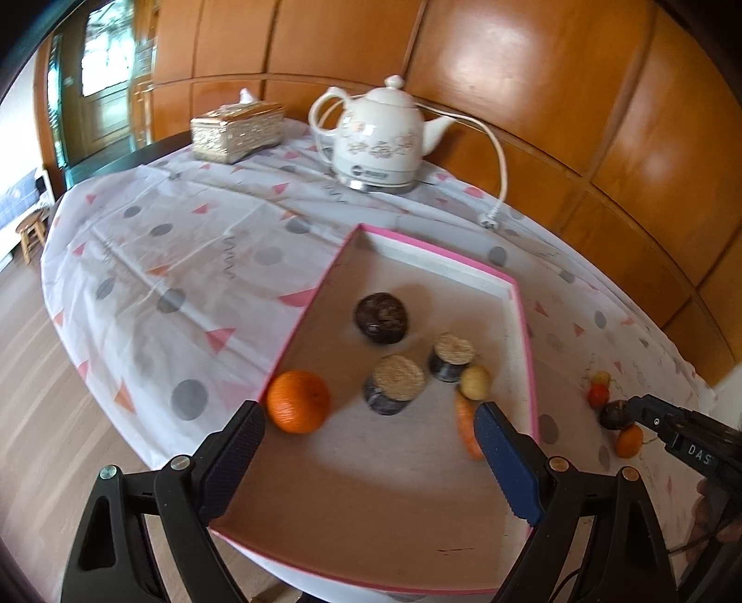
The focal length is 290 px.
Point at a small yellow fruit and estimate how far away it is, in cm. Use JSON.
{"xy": [476, 381], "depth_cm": 19.5}
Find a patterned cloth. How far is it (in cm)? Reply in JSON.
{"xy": [186, 260], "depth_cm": 24.5}
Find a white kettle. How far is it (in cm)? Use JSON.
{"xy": [380, 139], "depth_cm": 34.9}
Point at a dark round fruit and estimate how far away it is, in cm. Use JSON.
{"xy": [382, 318], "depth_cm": 21.4}
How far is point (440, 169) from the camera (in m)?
0.474
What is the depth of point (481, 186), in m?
0.466
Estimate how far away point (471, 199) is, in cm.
45.9
